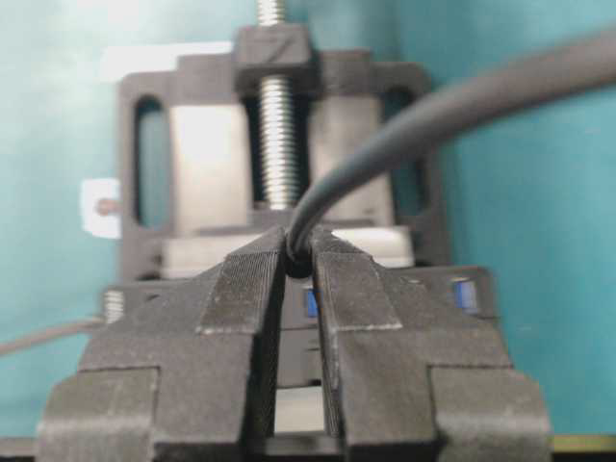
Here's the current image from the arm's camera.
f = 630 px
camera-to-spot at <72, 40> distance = 13.0 inches.
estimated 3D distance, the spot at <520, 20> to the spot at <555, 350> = 7.1 inches.
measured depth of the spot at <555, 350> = 12.3 inches.
